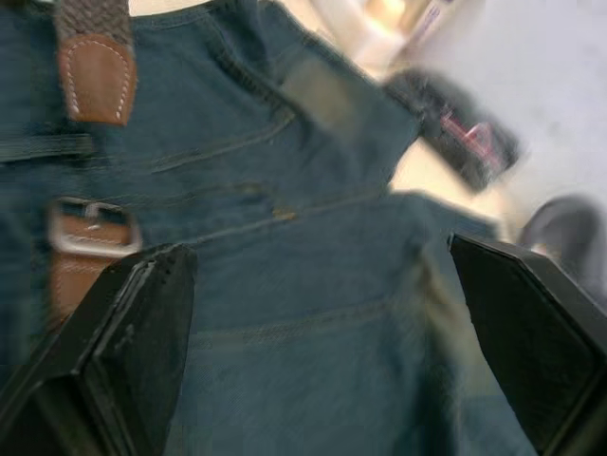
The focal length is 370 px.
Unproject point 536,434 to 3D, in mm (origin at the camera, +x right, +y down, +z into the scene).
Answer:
(44, 39, 69)

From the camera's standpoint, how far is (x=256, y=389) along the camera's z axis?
0.733ft

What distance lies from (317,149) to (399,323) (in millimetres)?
182

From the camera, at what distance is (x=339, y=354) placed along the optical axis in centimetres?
26.4

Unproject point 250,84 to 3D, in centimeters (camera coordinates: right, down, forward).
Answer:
(-5.2, -14.3, 37.2)

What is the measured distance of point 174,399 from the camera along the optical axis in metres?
0.080

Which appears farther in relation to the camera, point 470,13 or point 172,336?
point 470,13

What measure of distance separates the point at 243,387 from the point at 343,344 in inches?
3.28

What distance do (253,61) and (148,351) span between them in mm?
380

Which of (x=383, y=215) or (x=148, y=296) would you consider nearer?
(x=148, y=296)

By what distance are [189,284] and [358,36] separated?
551mm

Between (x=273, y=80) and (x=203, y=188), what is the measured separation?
0.175 meters

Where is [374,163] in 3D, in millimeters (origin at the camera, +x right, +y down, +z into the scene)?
(80, -70, 416)

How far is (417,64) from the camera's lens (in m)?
0.624

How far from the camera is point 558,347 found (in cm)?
6.3

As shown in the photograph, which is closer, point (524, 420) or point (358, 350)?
point (524, 420)

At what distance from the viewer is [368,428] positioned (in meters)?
0.245

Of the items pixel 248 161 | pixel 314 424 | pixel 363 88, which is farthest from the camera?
pixel 363 88

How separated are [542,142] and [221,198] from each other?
0.489 meters

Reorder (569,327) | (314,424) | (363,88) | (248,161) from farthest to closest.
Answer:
1. (363,88)
2. (248,161)
3. (314,424)
4. (569,327)

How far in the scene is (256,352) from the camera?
0.773 feet

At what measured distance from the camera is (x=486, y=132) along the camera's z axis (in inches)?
21.39

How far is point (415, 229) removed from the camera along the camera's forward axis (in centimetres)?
38.4
